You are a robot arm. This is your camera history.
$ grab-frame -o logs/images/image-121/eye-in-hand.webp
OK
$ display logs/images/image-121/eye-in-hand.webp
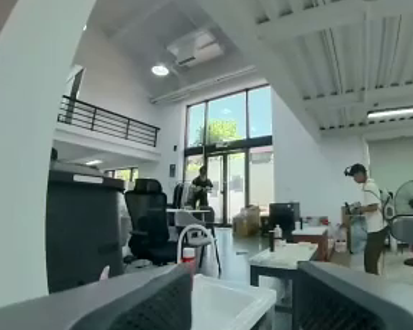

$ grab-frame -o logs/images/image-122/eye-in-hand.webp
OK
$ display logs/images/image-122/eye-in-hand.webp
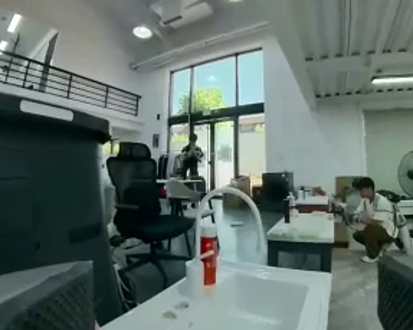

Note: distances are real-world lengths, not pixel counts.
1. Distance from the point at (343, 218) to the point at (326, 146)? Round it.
Roughly 166 centimetres.
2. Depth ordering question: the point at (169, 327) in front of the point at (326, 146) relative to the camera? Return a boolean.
True
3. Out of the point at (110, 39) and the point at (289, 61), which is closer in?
The point at (289, 61).
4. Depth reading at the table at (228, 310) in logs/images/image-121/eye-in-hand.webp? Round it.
Roughly 95 centimetres.
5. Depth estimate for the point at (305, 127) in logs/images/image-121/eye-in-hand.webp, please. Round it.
Roughly 395 centimetres.
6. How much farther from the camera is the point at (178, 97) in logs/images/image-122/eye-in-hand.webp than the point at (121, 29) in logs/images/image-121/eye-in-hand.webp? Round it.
135 centimetres.
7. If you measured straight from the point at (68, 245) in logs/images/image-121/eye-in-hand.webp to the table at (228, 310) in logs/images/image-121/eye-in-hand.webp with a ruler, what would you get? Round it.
Roughly 76 centimetres.
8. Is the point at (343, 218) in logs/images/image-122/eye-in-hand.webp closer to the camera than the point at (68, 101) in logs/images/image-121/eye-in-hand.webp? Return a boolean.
True
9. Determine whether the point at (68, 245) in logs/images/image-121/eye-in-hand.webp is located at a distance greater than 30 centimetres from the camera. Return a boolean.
True
